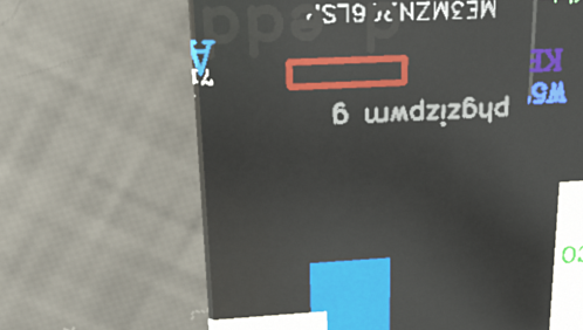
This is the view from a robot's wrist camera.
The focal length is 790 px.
Looking at the spot at 151,16 and the spot at 281,254, what sits nearer the lens is the spot at 281,254.
The range from the camera to the box near 516,144 is 129 millimeters.
The distance of the spot at 273,122 from the box near 516,144 is about 40 millimeters.
